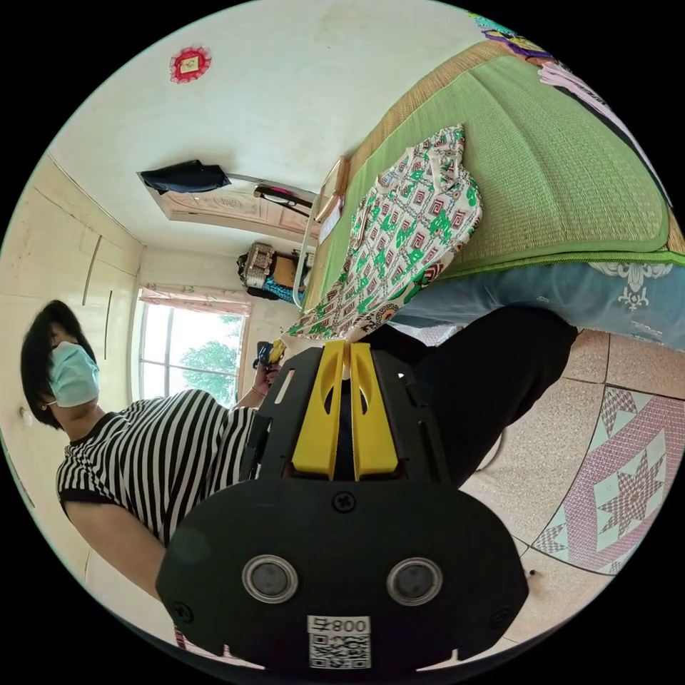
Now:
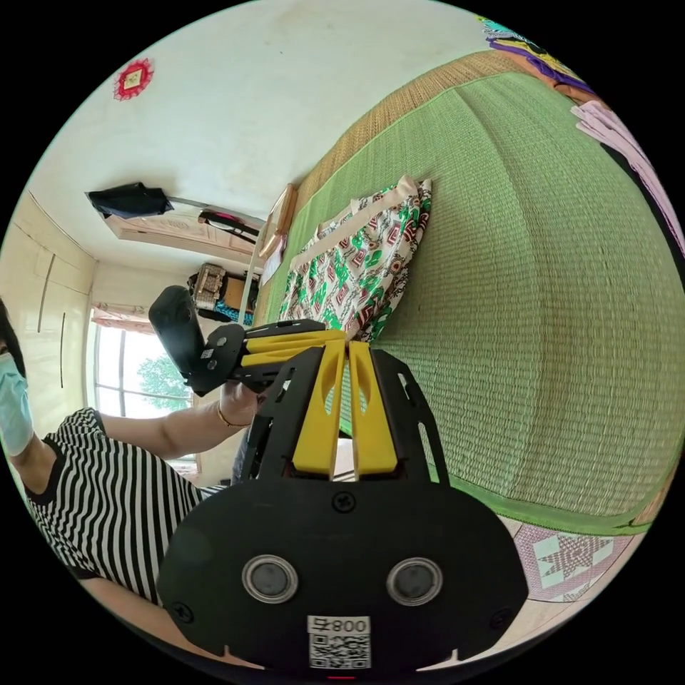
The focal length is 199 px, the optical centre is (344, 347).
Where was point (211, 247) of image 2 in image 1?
[262, 226]
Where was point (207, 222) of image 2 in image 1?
[263, 196]
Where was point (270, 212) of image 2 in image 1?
[322, 184]
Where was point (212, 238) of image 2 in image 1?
[263, 217]
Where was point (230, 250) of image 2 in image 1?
[279, 229]
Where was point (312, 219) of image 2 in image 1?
[370, 174]
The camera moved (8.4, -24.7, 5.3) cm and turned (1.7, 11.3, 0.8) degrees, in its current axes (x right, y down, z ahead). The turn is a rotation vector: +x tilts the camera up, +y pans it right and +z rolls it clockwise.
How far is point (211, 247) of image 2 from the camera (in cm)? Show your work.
Match in image 1: (262, 226)
Lens distortion: too large to triangulate
Depth by eye ≈ 165.3 cm
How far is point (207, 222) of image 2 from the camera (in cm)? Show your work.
Match in image 1: (263, 196)
Lens distortion: too large to triangulate
Depth by eye ≈ 103.4 cm
